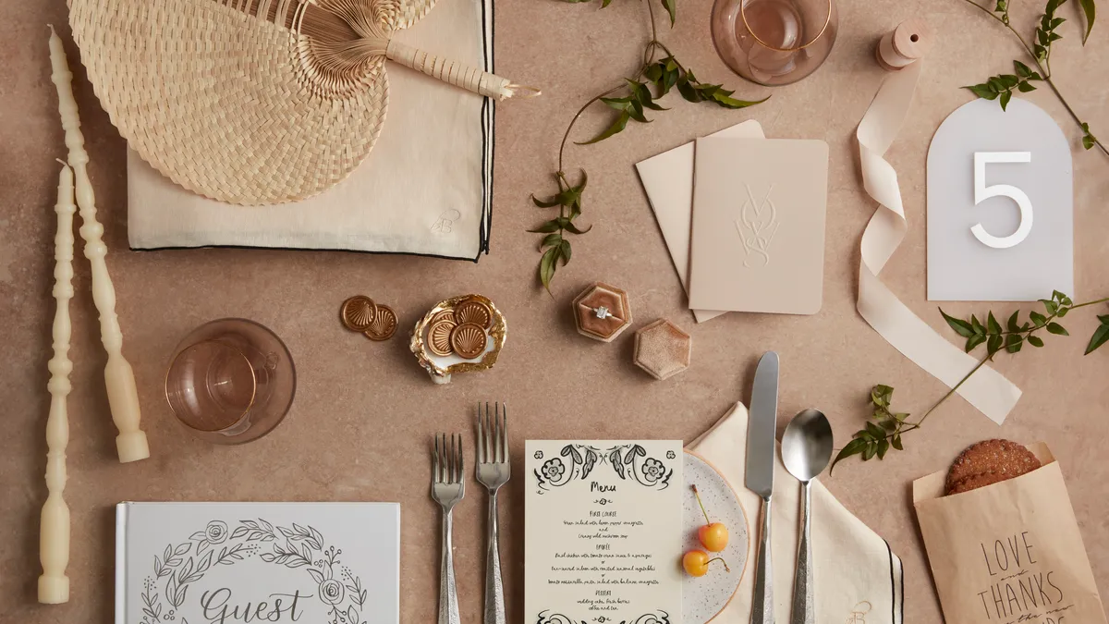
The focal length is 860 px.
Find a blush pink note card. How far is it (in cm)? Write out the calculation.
Position in the image: (759, 225)
Endpoints: (754, 311), (763, 140)
Size in the image = √((763 − 754)² + (311 − 140)²) = 171 px
Physical size ≈ 13.6 cm
Depth = focal length × physical size ÷ size in the image = 860 × 13.6 ÷ 171 = 68.4 cm
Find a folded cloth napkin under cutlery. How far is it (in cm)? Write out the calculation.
Position in the image: (833, 541)
Endpoints: (704, 434), (888, 623)
Size in the image = √((888 − 704)² + (623 − 434)²) = 264 px
Physical size ≈ 21.0 cm
Depth = focal length × physical size ÷ size in the image = 860 × 21.0 ÷ 264 = 68.4 cm
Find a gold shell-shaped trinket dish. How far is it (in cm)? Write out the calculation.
Position in the image: (458, 338)
Endpoints: (416, 357), (504, 319)
Size in the image = √((504 − 416)² + (357 − 319)²) = 96 px
Physical size ≈ 7.4 cm
Depth = focal length × physical size ÷ size in the image = 860 × 7.4 ÷ 96 = 66.3 cm
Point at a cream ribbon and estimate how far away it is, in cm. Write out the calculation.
Position in the image: (888, 242)
Endpoints: (878, 89), (992, 419)
Size in the image = √((992 − 878)² + (419 − 89)²) = 349 px
Physical size ≈ 27.9 cm
Depth = focal length × physical size ÷ size in the image = 860 × 27.9 ÷ 349 = 68.8 cm
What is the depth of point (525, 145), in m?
0.691
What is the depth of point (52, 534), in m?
0.671
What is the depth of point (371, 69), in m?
0.638
